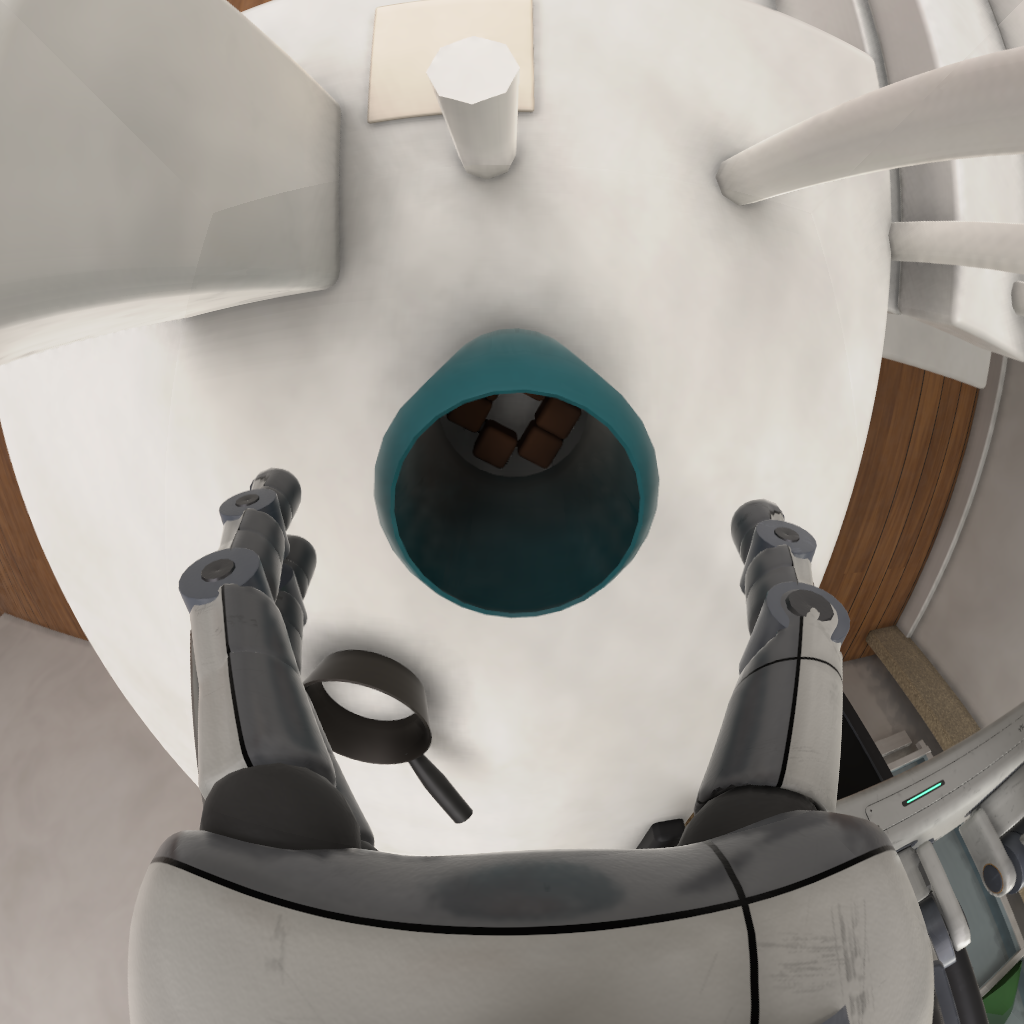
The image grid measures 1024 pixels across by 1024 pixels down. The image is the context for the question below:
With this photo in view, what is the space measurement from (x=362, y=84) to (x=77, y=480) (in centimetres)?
38.4

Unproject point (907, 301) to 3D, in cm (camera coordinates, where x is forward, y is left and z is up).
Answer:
(21.8, -30.9, 16.4)

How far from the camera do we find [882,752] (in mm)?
1045

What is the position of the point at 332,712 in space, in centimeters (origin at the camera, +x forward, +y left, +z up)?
(35.6, 16.5, -18.4)

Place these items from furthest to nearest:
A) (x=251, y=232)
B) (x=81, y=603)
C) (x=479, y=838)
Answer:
(x=479, y=838), (x=81, y=603), (x=251, y=232)

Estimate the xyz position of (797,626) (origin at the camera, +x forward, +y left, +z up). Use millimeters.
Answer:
(69, -54, -22)

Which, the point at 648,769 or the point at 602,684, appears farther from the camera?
the point at 648,769

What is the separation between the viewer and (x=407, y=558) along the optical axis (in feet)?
0.435

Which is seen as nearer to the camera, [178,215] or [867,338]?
[178,215]

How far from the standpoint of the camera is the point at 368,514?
0.901ft

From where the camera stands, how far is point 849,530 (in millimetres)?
1197

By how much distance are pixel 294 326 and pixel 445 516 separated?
14.9 cm

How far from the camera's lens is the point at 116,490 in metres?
0.264

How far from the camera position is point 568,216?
0.640ft

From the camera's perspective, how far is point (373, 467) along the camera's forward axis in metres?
0.260

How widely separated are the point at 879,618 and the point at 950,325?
6.065 feet

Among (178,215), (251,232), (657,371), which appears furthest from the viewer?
(657,371)

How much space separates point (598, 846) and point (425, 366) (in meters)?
0.697

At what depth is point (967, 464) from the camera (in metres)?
1.034

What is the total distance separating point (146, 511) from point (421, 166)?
321 millimetres

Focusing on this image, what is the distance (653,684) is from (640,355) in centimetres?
27.2

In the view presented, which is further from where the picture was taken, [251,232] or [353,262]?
[353,262]

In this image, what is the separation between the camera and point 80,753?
955 mm
